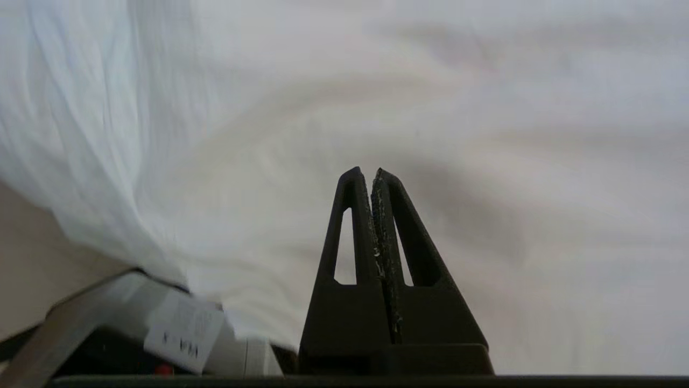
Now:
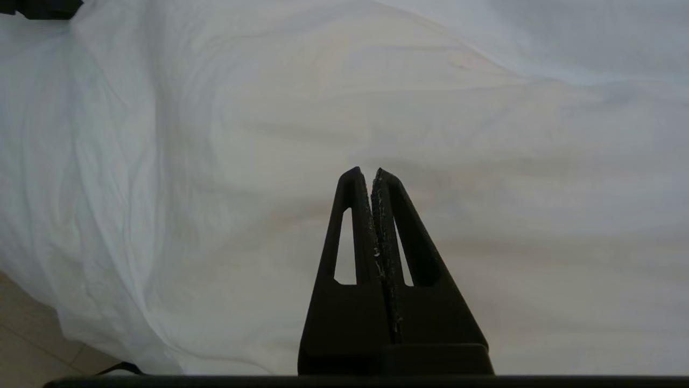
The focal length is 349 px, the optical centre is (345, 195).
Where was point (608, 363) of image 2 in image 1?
[667, 282]
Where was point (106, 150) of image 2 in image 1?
[74, 27]
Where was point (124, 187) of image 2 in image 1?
[100, 74]
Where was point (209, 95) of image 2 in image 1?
out of view
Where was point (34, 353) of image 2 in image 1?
[57, 257]
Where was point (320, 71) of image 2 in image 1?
out of view
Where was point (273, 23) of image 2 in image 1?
out of view
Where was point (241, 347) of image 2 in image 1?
[243, 254]
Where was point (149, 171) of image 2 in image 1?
[127, 53]
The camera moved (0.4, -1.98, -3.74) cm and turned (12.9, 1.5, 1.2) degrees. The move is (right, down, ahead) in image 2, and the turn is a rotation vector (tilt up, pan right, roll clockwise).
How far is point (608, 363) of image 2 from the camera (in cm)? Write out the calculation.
Match in image 1: (667, 282)
Lens distortion: small
Without the rotation = (667, 282) rotated by (-12.9, -1.5, -1.2) degrees = (679, 361)
Shift in x = 679 - 608 = 71 px
Pixels from centre = 679 - 345 = 334 px
Depth = (focal length * move right - pixels from centre * move ahead) / shift = (349 * 0.4 - 334 * (-3.74)) / 71 = (139.6 - (-1249.16)) / 71 = 1388.76 / 71 = 19.6 cm
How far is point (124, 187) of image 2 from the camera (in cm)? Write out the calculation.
Match in image 1: (100, 74)
Lens distortion: small
Without the rotation = (100, 74) rotated by (-12.9, -1.5, -1.2) degrees = (97, 161)
Shift in x = 97 - 124 = -27 px
Pixels from centre = 97 - 345 = -248 px
Depth = (focal length * move right - pixels from centre * move ahead) / shift = (349 * 0.4 - (-248) * (-3.74)) / (-27) = (139.6 - 927.52) / (-27) = -787.92 / (-27) = 29.2 cm
